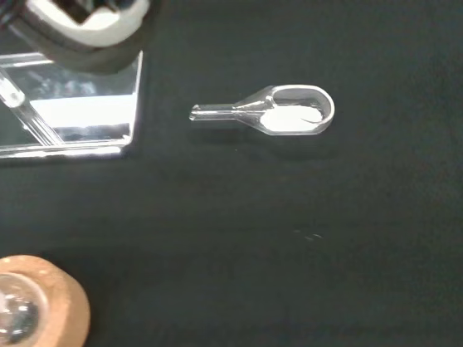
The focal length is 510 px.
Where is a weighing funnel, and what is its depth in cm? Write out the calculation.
Position in the image: (276, 113)
Endpoints: (192, 110), (334, 110)
Size in pixels = 334 - 192 = 142 px
Actual size ~ 10.8 cm
Depth = focal length * actual size / size in pixels = 510 * 10.8 / 142 = 38.8 cm
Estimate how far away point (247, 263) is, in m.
0.334
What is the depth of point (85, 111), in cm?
40.1
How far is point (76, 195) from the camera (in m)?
0.371
